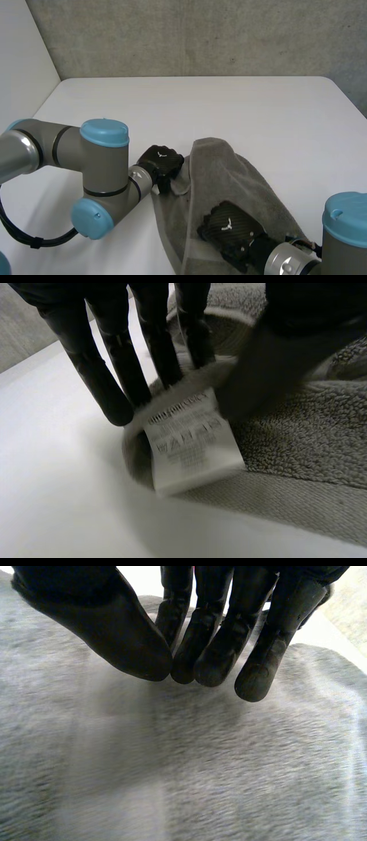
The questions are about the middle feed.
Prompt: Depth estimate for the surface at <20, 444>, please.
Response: Around 25.7 centimeters

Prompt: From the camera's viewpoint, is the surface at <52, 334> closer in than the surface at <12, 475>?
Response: No

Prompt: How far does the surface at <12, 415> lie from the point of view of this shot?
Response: Around 32.0 centimeters

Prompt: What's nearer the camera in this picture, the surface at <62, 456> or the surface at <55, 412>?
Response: The surface at <62, 456>

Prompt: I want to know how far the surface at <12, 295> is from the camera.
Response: Around 49.3 centimeters

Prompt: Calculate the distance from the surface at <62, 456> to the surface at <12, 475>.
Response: Around 5.4 centimeters

